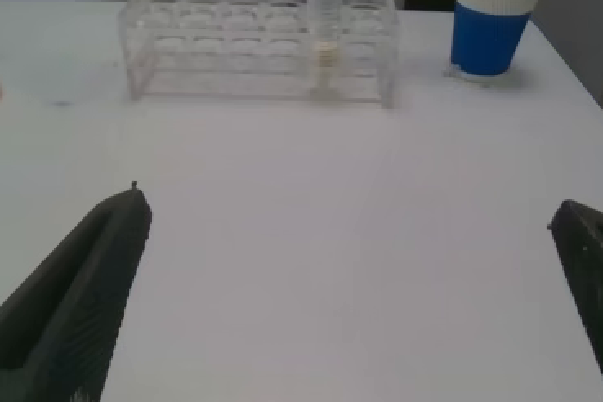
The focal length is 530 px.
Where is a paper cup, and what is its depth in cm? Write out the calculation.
Position in the image: (494, 10)
Edges: (455, 21), (523, 26)
Size in the image = sqrt((523 - 455)^2 + (26 - 21)^2) = 68 px
Actual size ≈ 6.2 cm
Distance from the camera = focal length * actual size / size in the image = 530 * 6.2 / 68 = 48.3 cm
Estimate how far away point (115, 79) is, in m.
0.508
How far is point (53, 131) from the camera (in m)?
0.440
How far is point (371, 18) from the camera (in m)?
0.487
